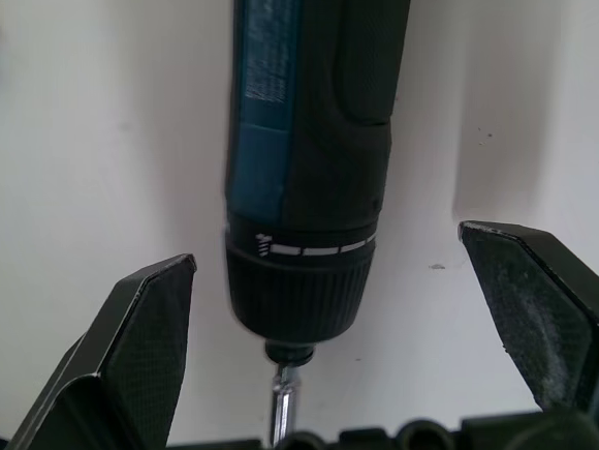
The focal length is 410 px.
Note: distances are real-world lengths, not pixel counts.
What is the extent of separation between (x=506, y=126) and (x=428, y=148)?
0.019 metres

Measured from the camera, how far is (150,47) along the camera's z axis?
0.373 ft

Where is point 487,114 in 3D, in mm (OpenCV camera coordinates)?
(47, -28, 99)

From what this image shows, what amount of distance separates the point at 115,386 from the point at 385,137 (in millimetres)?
69

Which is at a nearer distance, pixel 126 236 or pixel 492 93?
pixel 492 93

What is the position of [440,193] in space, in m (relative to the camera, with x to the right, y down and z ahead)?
(0.038, -0.008, 0.108)

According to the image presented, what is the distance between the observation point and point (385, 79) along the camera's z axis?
79 mm

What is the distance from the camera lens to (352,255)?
9.5 centimetres

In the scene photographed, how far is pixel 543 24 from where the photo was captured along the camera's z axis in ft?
0.295

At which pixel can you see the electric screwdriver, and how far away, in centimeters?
[313,174], 8.4 centimeters

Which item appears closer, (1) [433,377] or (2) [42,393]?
(2) [42,393]

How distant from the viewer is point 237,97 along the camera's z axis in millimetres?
84

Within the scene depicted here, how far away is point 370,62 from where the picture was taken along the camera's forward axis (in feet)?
0.248

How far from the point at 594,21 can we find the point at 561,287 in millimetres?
63

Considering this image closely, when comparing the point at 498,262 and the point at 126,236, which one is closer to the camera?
the point at 498,262

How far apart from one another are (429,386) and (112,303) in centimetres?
9.4

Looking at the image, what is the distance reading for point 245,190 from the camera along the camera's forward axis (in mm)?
90

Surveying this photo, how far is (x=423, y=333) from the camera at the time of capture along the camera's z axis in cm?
11.5
